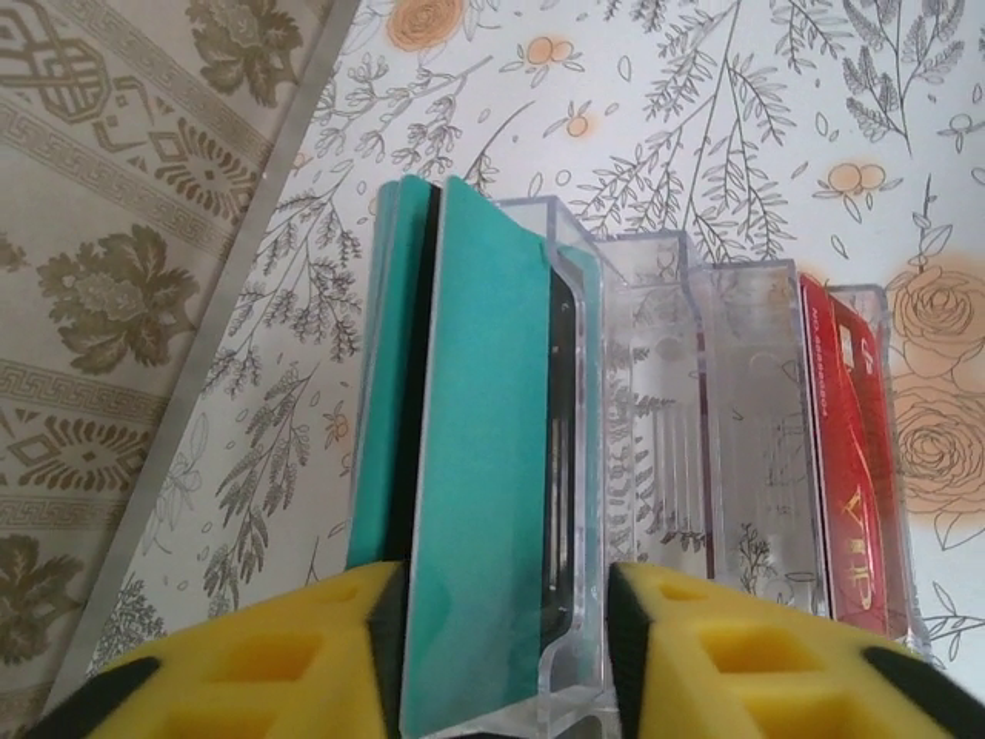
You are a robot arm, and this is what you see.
Q: If a tool sweeps the red card at pixel (847, 447) rightward in the camera image, does the red card at pixel (847, 447) get closer to the teal card at pixel (477, 462)?
1. yes 2. no
A: 2
Q: Copying the photo's arrangement of the red card at pixel (847, 447) and the teal card at pixel (477, 462) onto a shelf, which side would the red card at pixel (847, 447) occupy, right or left?
1. right 2. left
A: 1
